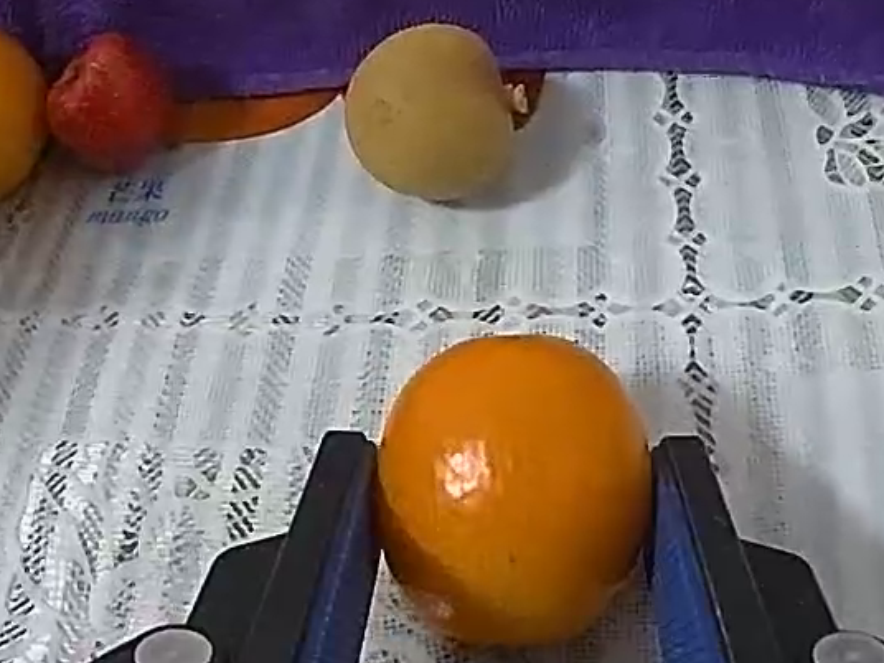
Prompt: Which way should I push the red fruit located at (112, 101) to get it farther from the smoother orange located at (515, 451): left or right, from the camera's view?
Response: Left.

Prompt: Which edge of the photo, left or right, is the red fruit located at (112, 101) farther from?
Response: Right.

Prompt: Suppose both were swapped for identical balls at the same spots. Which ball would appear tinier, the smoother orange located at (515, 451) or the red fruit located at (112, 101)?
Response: The red fruit.

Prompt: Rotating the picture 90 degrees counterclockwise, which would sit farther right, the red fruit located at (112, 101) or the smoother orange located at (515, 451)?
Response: The smoother orange.

